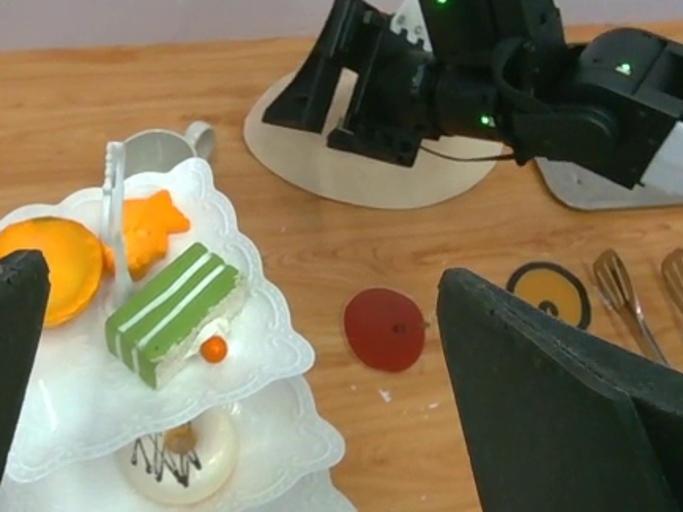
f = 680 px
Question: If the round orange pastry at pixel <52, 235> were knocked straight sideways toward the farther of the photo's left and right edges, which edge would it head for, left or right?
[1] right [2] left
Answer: 1

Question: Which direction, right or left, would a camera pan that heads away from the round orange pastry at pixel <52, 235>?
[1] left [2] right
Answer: 2

